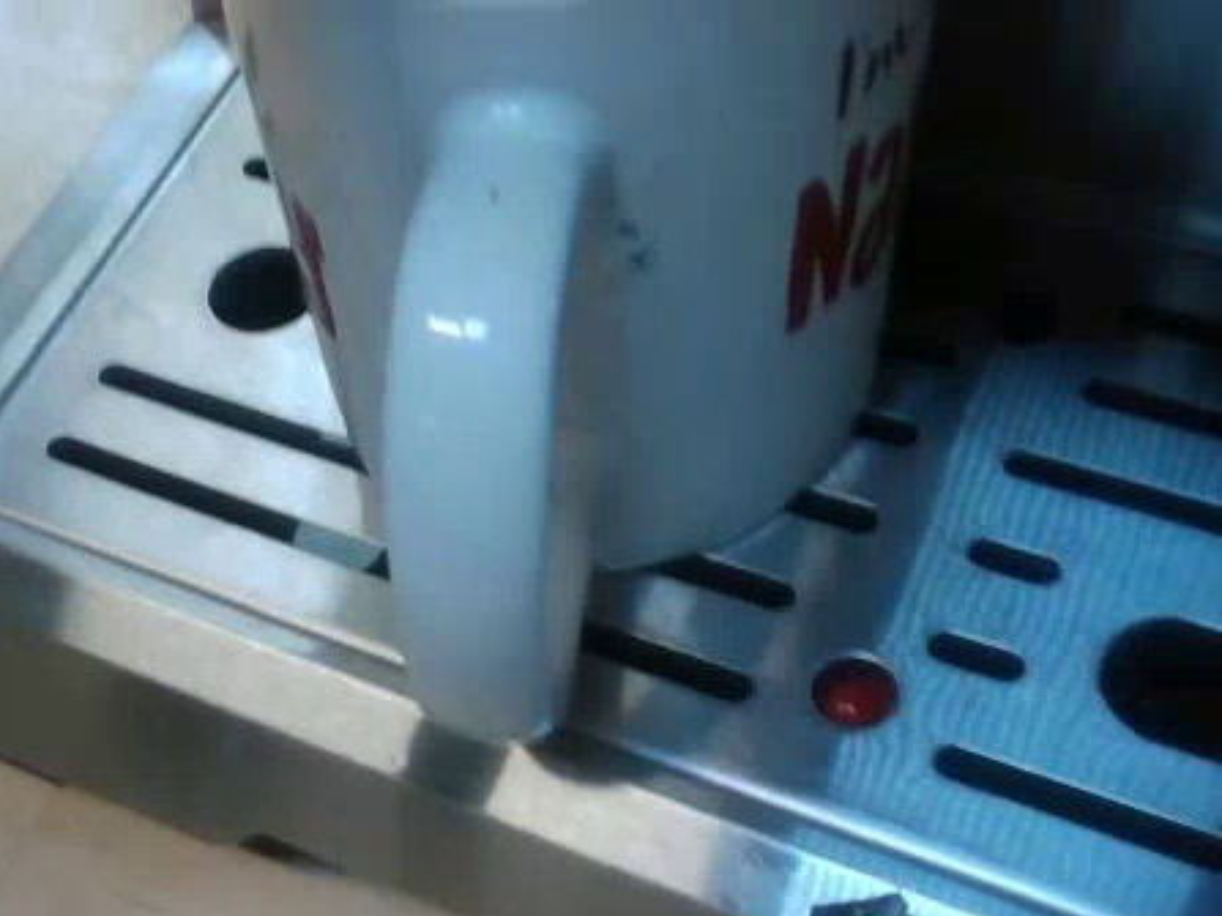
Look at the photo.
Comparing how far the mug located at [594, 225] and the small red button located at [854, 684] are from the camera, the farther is the small red button.
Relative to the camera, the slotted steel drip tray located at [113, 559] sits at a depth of 0.251 meters.
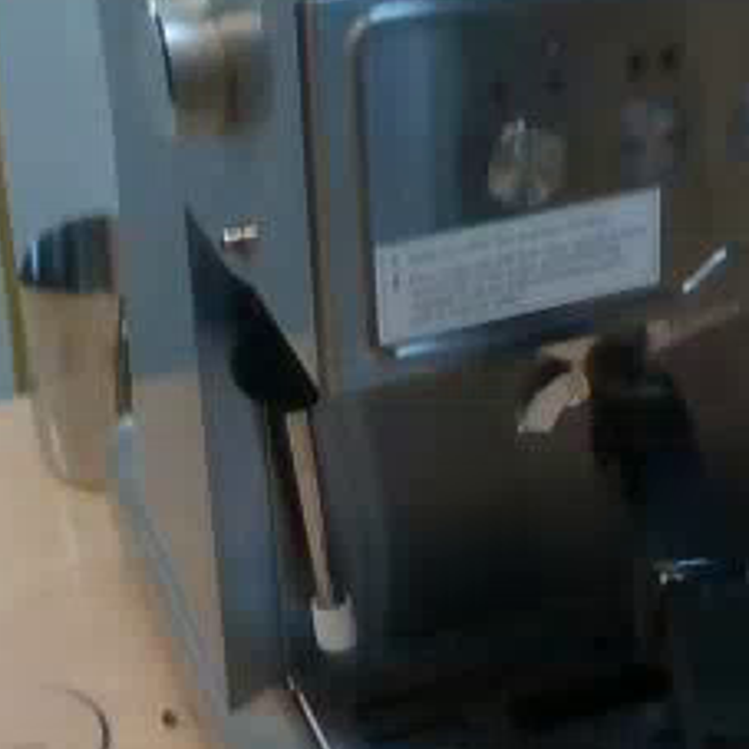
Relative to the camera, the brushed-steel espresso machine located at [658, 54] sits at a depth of 0.435 meters.
